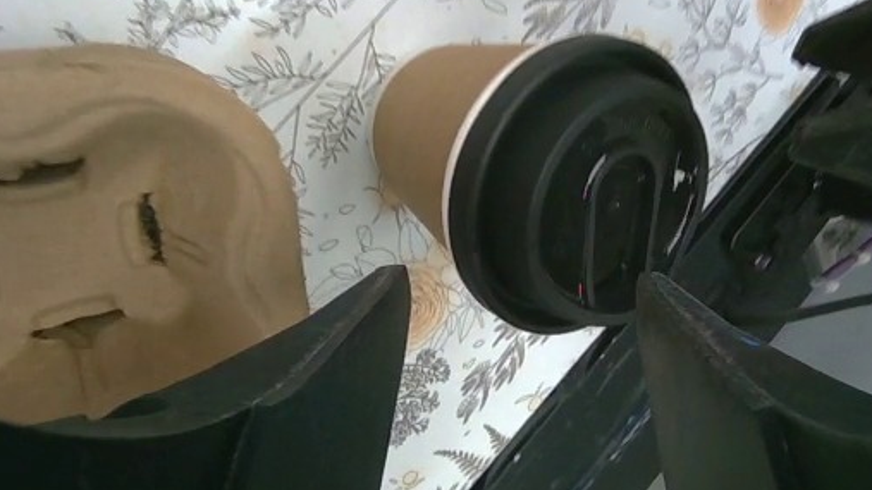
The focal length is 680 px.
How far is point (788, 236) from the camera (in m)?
0.432
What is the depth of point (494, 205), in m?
0.170
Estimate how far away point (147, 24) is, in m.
0.205
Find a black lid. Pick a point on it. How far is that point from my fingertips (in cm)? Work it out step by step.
Where the fingertips would meet: at (520, 285), depth ~ 14.9 cm
Black lid: at (580, 181), depth ~ 17.4 cm
Ahead = object depth - fingertip depth = 17.4 - 14.9 = 2.5 cm
Right of the fingertips ~ 1.5 cm
Down from the fingertips ~ -2.4 cm
Straight-line distance = sqrt(ahead**2 + right**2 + down**2) = sqrt(2.5**2 + 1.5**2 + (-2.4)**2) = 3.8 cm
